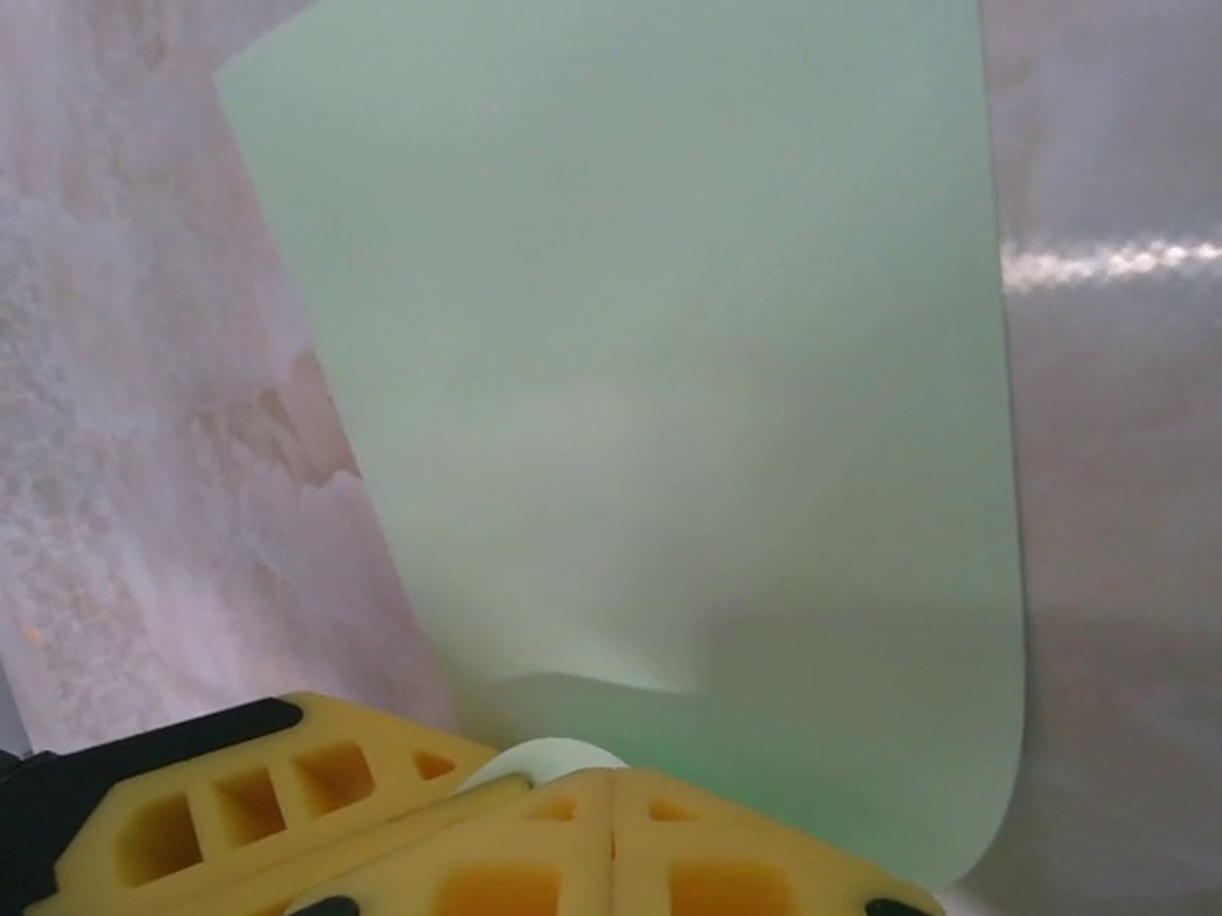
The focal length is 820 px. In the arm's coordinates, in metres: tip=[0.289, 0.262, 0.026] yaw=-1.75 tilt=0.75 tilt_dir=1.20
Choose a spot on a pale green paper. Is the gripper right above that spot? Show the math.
Pale green paper: at (642, 263)
Spot straight below the gripper: (705, 747)
Offset right in the picture ≈ -0.009 m
Offset up in the picture ≈ 0.060 m
Picture right, in the arm's axes = (cos(yaw), sin(yaw)) = (cos(-1.75), sin(-1.75)) = (-0.178, -0.984)
Picture up, in the arm's axes = (-sin(yaw), cos(yaw)) = (0.984, -0.178)
Move = offset right × picture right + offset up × picture up = -0.009 × (-0.178, -0.984) + 0.060 × (0.984, -0.178) = (0.061, -0.002) m
New position = tip + move = (0.289, 0.262) + (0.061, -0.002) = (0.350, 0.260) m
Distance to move = √(0.061² + (-0.002)²) = 0.061 m
Lined up (within 0.02 m)? 0.061 ≥ 0.02, so no
